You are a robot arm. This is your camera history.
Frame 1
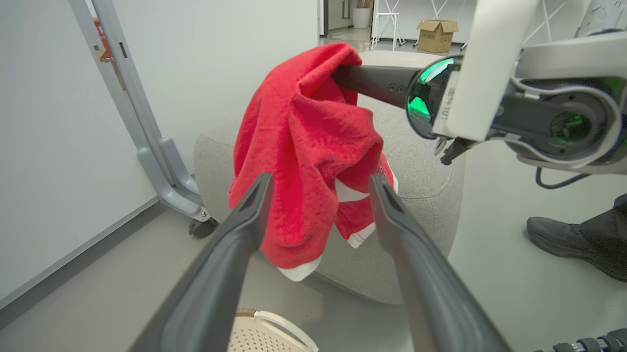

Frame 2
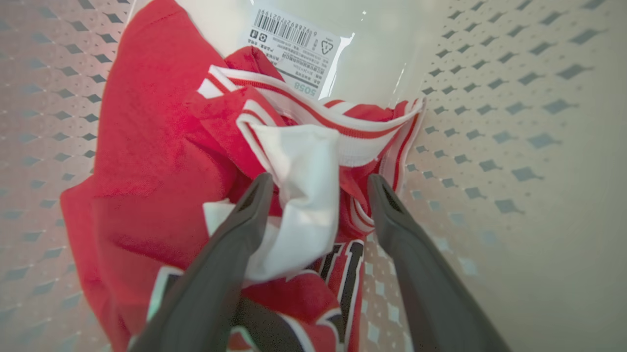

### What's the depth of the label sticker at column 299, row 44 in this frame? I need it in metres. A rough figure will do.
0.17

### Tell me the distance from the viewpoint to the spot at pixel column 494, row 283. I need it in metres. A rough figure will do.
0.09

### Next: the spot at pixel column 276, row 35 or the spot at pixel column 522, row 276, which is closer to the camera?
spot at pixel column 522, row 276

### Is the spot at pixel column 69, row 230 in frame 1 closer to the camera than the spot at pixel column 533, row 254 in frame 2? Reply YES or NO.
NO

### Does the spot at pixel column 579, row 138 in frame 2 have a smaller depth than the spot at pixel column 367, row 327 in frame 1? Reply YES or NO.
YES

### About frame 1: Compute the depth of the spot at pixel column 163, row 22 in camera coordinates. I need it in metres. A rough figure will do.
0.62

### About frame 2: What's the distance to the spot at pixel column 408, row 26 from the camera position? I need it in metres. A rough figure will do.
0.17

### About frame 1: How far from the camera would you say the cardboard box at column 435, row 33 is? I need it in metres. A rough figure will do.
2.80

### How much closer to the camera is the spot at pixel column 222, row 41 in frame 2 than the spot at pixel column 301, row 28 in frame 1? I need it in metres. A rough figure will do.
0.98

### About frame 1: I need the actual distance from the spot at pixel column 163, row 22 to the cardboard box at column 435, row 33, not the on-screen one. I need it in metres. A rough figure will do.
3.10

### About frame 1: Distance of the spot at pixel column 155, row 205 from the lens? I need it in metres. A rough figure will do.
0.80

